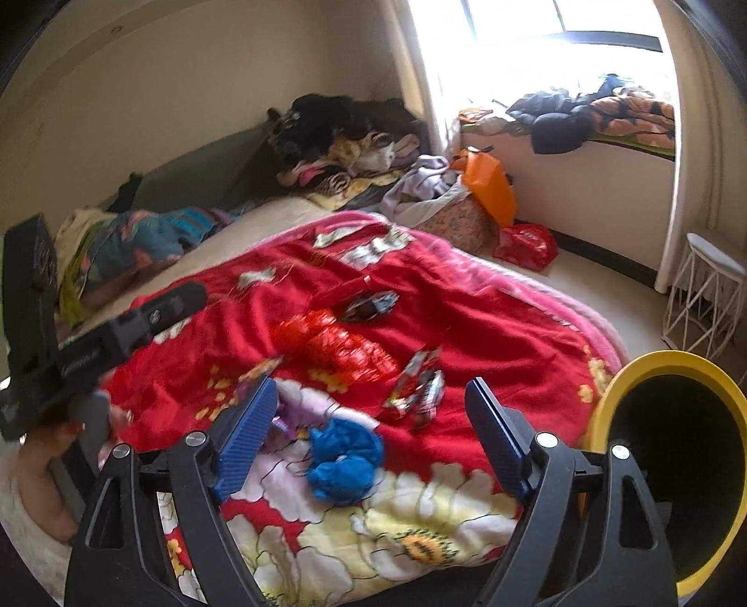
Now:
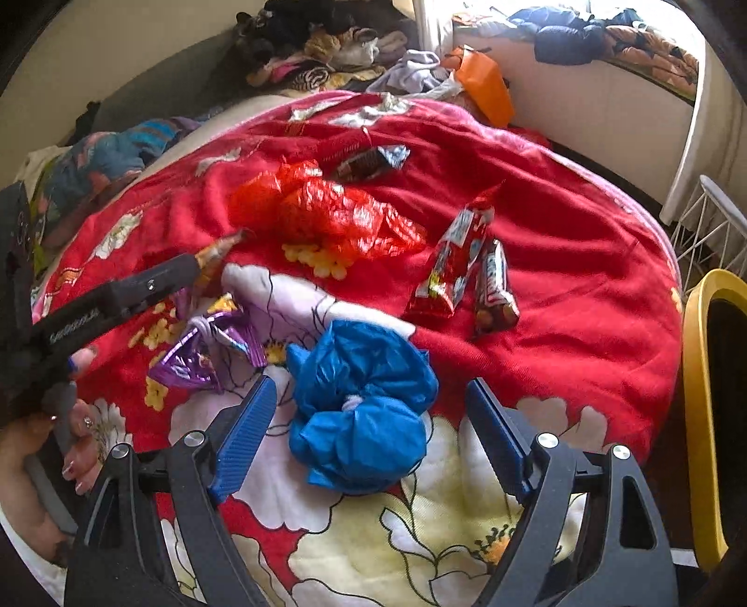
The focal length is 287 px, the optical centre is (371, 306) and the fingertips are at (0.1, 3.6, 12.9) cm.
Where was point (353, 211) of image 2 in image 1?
[351, 352]
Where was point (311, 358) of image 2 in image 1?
[322, 436]
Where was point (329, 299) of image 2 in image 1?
[335, 405]
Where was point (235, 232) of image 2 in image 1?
[277, 355]
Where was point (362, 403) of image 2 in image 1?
[345, 458]
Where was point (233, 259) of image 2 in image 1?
[277, 374]
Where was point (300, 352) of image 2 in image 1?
[316, 433]
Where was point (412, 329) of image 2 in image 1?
[376, 424]
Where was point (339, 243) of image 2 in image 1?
[342, 372]
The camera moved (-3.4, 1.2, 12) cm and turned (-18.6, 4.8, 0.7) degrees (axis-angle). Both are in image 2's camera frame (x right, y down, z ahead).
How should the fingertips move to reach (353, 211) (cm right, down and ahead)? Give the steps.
Match in image 1: (351, 352)
Lens distortion: too large to triangulate
Depth by eye ~ 18.1 cm
Right of the camera ~ -1.2 cm
Down from the camera ~ -6.3 cm
Offset = (right, down, depth) - fingertips = (-1.2, -6.3, 18.1) - (0.1, 3.6, 12.9) = (-1.3, -9.9, 5.2) cm
Would closing now pinch that exact spot? no
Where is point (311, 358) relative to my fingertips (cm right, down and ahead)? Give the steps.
Match in image 1: (322, 436)
Lens distortion: too large to triangulate
Depth by eye ~ 12.0 cm
Right of the camera = (x - centre x) * depth / focal length = (311 - 371) * 12.0 / 287 = -2.5 cm
Down from the camera = (y - centre y) * depth / focal length = (358 - 306) * 12.0 / 287 = 2.2 cm
Offset = (right, down, depth) - fingertips = (-2.5, 2.2, 12.0) - (0.1, 3.6, 12.9) = (-2.6, -1.4, -0.9) cm
Would closing now pinch that exact spot? maybe
